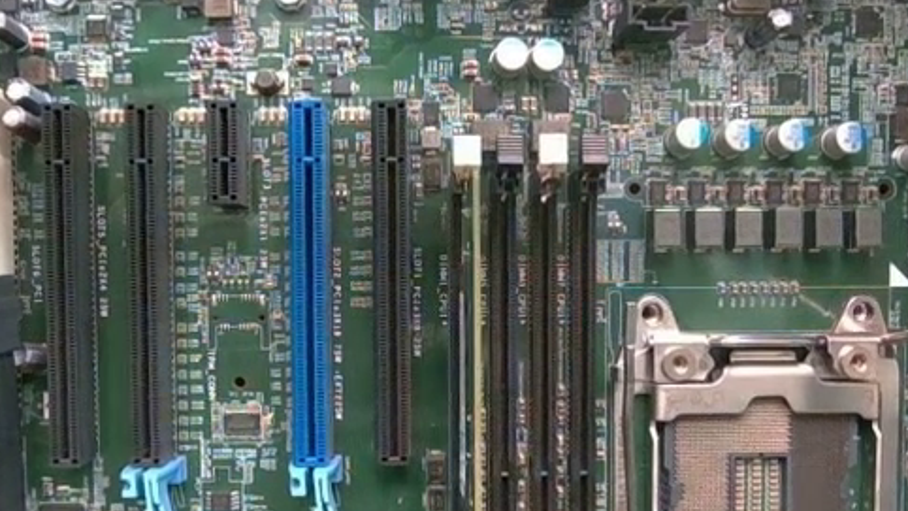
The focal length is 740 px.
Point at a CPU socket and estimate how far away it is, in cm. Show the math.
Pixel: (767, 432)
Edge pixels: (630, 477), (898, 474)
Apparent size = √((898 - 630)² + (477 - 474)²) = 268 px
Physical size ≈ 7.2 cm
Distance = focal length · physical size / apparent size = 740 · 7.2 / 268 = 19.9 cm
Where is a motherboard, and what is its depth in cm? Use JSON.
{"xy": [400, 253], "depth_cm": 18.9}
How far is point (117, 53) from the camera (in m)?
0.189
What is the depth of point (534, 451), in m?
0.192
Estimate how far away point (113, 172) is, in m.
0.190
